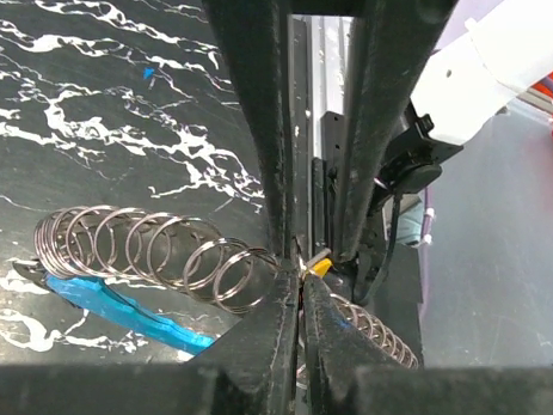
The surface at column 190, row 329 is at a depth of 36.9 centimetres.
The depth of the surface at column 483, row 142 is 67.0 centimetres.
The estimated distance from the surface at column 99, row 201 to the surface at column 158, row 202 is 4.7 centimetres.
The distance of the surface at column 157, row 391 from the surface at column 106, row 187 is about 38.6 centimetres.
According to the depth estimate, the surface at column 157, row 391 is 3.5 centimetres from the camera.
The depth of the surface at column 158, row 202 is 40.9 centimetres.
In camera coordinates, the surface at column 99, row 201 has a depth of 38.8 centimetres.
